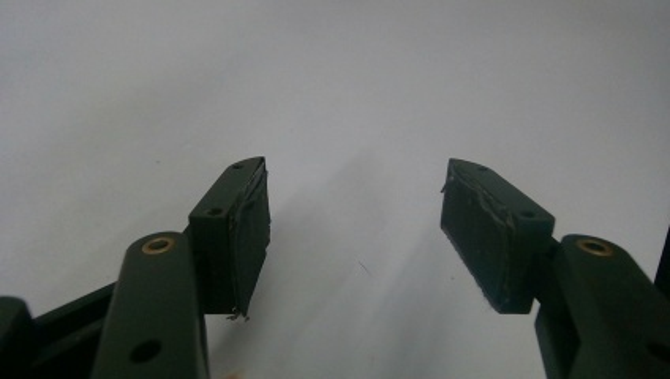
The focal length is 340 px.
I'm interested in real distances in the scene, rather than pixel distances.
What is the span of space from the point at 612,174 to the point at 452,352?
129 millimetres

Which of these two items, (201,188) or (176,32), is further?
(176,32)

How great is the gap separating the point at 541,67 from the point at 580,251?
0.541 feet

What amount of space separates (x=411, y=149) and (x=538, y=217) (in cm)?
8.5

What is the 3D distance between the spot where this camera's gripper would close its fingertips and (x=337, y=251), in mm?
36

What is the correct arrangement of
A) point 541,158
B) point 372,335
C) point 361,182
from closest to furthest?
point 372,335
point 361,182
point 541,158

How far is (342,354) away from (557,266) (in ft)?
0.25

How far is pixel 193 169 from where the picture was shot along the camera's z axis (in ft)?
0.43

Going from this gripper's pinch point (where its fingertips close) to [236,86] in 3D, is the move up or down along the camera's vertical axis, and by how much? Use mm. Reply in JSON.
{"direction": "up", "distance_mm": 40}

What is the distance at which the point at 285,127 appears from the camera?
0.479 feet

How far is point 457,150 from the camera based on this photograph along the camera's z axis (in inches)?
6.26

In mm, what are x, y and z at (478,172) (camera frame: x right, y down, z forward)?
(39, -5, 94)

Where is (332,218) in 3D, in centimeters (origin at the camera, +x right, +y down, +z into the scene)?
(-0.1, 1.1, 13.5)

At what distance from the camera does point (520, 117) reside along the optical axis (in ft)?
0.57

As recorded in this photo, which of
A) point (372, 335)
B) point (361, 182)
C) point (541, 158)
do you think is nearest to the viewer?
point (372, 335)

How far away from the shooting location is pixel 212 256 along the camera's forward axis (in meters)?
0.07

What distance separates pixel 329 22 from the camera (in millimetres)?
174

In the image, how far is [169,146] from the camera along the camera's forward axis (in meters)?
0.13

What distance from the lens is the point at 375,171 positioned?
14.6 centimetres

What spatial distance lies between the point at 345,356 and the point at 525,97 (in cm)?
15.8

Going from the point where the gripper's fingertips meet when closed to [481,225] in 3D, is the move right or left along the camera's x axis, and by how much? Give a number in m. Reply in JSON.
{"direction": "right", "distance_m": 0.032}

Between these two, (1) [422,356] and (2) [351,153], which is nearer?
(1) [422,356]

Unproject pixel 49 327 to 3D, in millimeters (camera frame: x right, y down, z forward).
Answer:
(-51, 25, 61)

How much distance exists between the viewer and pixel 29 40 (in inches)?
5.43

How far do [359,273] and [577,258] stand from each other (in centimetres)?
7.5

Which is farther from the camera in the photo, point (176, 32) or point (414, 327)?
point (176, 32)

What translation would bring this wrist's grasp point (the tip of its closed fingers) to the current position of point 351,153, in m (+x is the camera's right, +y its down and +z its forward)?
(0.002, -0.011, 0.040)
